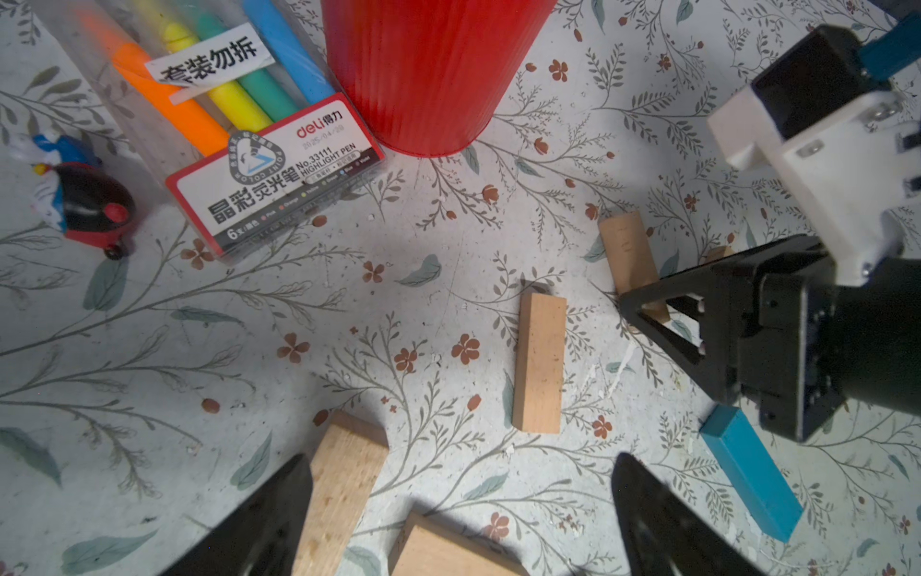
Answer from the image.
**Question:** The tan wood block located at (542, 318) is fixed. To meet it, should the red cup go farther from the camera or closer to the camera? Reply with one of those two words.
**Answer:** Farther.

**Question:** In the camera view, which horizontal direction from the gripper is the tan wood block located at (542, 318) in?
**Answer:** Right.

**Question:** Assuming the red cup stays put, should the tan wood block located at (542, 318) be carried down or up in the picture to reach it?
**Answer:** Up.

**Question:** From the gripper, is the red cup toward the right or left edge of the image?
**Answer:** Left.

